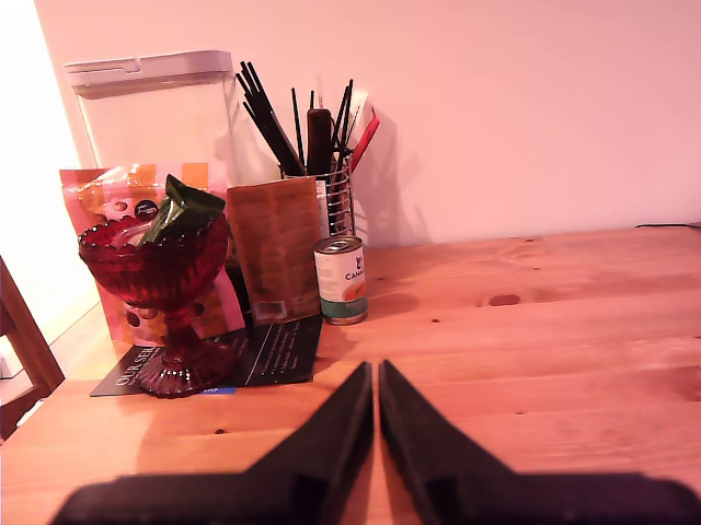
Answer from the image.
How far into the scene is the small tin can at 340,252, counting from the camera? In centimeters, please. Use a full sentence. The camera sees the small tin can at 340,252 at a depth of 51.9 cm.
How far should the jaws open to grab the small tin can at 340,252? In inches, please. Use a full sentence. A grasp on the small tin can at 340,252 requires a jaw opening of about 2.0 in.
